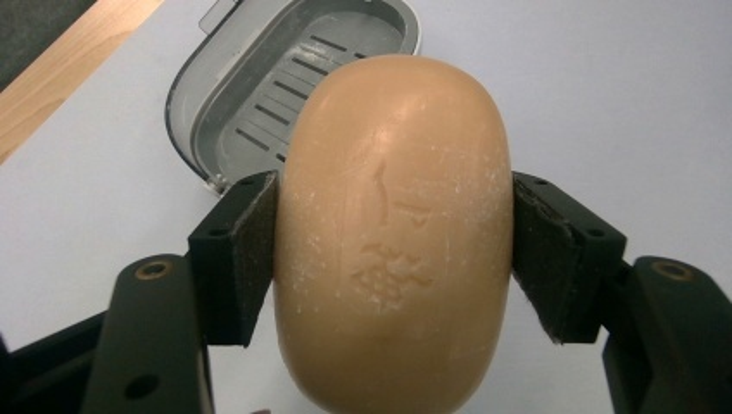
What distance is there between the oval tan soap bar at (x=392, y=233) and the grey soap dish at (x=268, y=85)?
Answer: 15 centimeters
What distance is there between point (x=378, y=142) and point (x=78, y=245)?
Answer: 22 centimeters
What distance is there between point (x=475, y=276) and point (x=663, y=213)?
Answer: 18 centimeters
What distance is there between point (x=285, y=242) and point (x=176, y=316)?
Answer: 3 centimeters
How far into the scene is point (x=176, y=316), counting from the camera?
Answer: 6 centimeters
